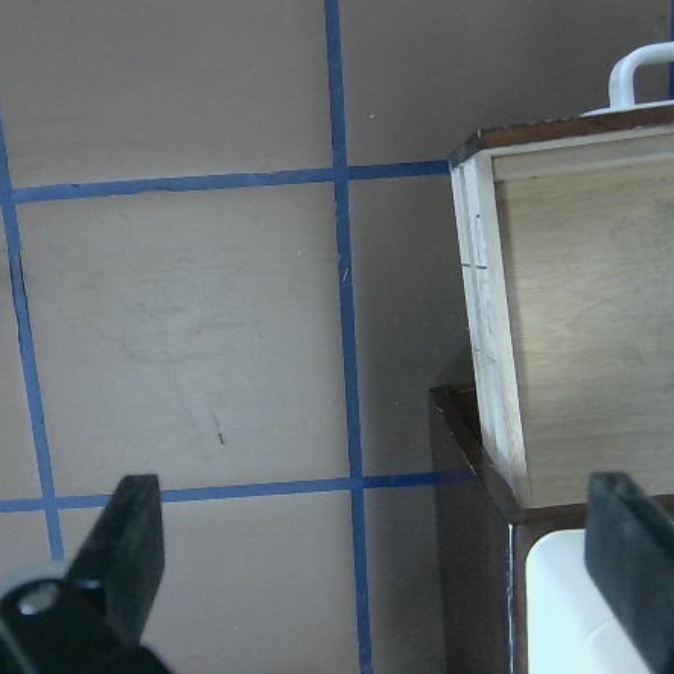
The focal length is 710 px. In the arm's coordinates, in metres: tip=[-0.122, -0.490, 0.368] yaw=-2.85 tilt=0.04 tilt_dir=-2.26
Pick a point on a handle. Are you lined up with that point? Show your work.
Handle: at (626, 76)
Going straight down, the gripper lands at: (333, 267)
Gap right in the picture ≈ 0.147 m
Gap up in the picture ≈ 0.115 m
Picture right, in the arm's axes = (cos(yaw), sin(yaw)) = (cos(-2.85), sin(-2.85)) = (-0.958, -0.287)
Picture up, in the arm's axes = (-sin(yaw), cos(yaw)) = (0.287, -0.958)
Move = gap right × picture right + gap up × picture up = 0.147 × (-0.958, -0.287) + 0.115 × (0.287, -0.958) = (-0.108, -0.152) m
Goal = tip + move = (-0.122, -0.490) + (-0.108, -0.152) = (-0.230, -0.642) m
Length of the move = √((-0.108)² + (-0.152)²) = 0.186 m
Lined up (within 0.02 m)? 0.186 ≥ 0.02, so no
